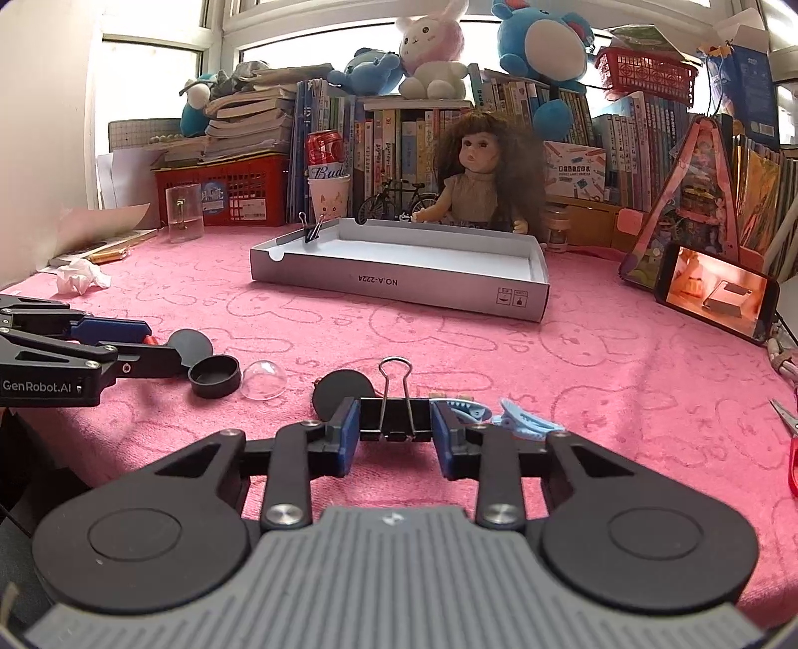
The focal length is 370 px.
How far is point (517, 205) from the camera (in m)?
0.52
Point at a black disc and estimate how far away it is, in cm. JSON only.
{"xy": [342, 384], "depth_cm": 19.2}
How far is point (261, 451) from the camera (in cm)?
8.4
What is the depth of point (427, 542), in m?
0.05
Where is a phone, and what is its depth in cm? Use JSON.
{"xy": [699, 285], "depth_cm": 32.7}
